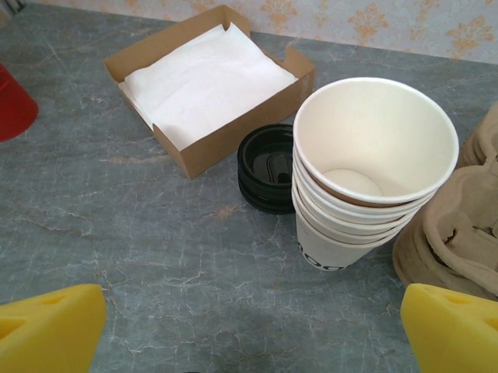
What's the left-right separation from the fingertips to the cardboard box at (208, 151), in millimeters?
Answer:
Left by 51 millimeters.
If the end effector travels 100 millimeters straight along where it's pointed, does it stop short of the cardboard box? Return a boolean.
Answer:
True
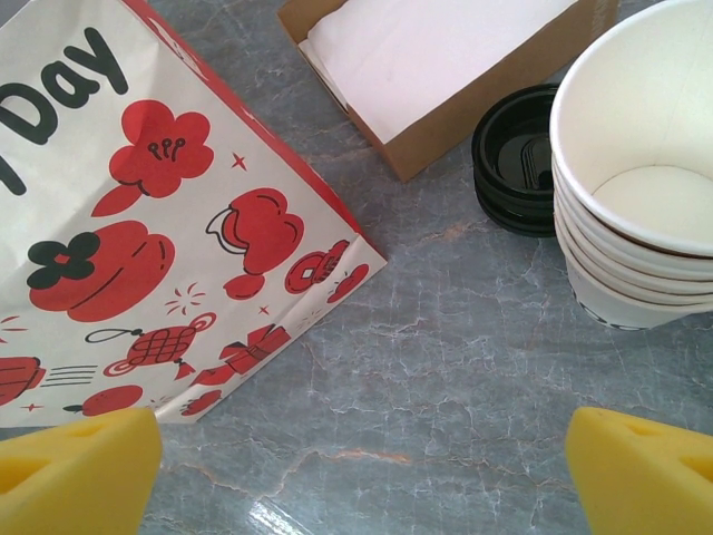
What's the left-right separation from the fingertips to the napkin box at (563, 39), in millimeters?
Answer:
Right by 148 millimeters.
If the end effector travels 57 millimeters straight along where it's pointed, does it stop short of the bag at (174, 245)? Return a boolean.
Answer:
True
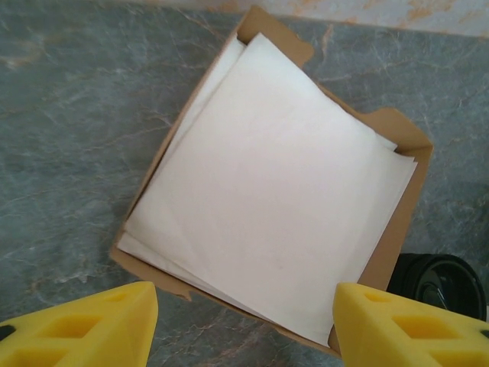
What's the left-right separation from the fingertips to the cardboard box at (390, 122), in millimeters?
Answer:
Right by 135 millimeters.
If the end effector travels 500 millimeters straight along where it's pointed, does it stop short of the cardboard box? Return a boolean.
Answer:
False
